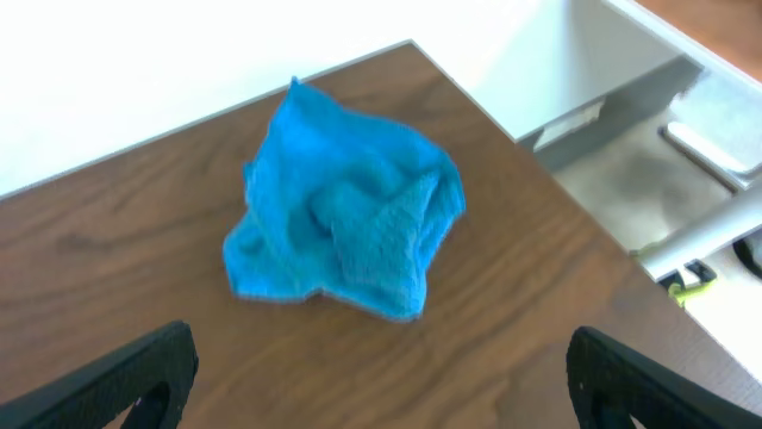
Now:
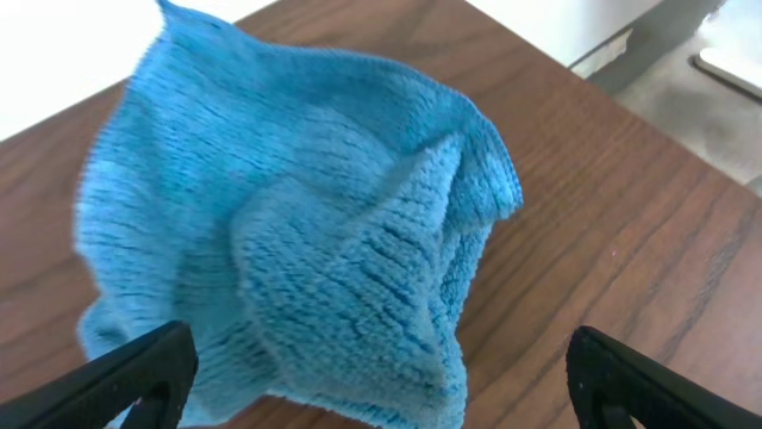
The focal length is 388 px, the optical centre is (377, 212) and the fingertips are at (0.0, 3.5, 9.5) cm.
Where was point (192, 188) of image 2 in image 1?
[297, 179]
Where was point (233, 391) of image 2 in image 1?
[315, 278]
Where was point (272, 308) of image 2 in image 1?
[345, 237]
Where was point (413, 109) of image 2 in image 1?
[417, 154]
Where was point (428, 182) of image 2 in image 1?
[420, 191]
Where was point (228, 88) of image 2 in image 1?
[319, 128]
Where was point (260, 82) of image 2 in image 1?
[338, 129]
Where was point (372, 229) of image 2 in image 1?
[391, 208]
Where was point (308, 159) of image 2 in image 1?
[359, 171]
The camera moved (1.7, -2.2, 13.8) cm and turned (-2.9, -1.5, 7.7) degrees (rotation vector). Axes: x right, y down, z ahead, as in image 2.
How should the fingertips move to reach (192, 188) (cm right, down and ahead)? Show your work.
Same point in image 1: (297, 179)
Lens distortion: small
Corrected for the turn = (297, 179) rotated by (2.9, 1.5, -7.7) degrees = (302, 170)
Parallax in x = 302 - 192 = 110 px
Pixels from centre = 302 - 377 = -75 px
Depth = (focal length * move right - pixels from centre * move ahead) / parallax = (388 * 1.7 - (-75) * 13.8) / 110 = (659.6 - (-1035)) / 110 = 1694.6 / 110 = 15.4 cm
Right of the camera = (x - centre x) * depth / focal length = (192 - 377) * 15.4 / 388 = -7.3 cm
Down from the camera = (y - centre y) * depth / focal length = (188 - 212) * 15.4 / 388 = -1.0 cm
From the fingertips = (right, down, depth) - fingertips = (-7.3, -1.0, 15.4) - (0.0, 3.5, 9.5) = (-7.3, -4.5, 5.9) cm
Between the fingers? no
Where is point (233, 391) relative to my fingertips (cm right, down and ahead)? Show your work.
Same point in image 1: (315, 278)
Lens distortion: small
Corrected for the turn = (315, 278) rotated by (2.9, 1.5, -7.7) degrees = (334, 265)
Parallax in y = 265 - 391 = -126 px
Pixels from centre = 265 - 212 = 53 px
Depth = (focal length * move down - pixels from centre * move ahead) / parallax = (388 * (-2.2) - 53 * 13.8) / (-126) = (-853.6 - 731.4) / (-126) = -1585 / (-126) = 12.6 cm
Right of the camera = (x - centre x) * depth / focal length = (233 - 377) * 12.6 / 388 = -4.7 cm
Down from the camera = (y - centre y) * depth / focal length = (391 - 212) * 12.6 / 388 = 5.8 cm
From the fingertips = (right, down, depth) - fingertips = (-4.7, 5.8, 12.6) - (0.0, 3.5, 9.5) = (-4.7, 2.3, 3.1) cm
Between the fingers? no
